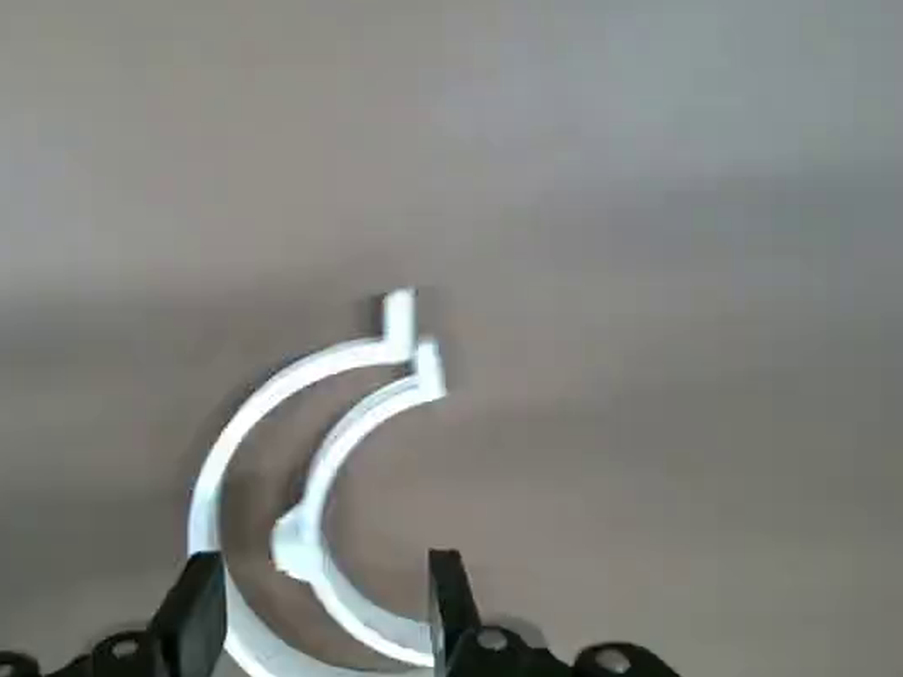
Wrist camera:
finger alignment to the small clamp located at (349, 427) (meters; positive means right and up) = [+0.001, +0.008]
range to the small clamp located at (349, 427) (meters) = 0.264
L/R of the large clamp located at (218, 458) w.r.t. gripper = left
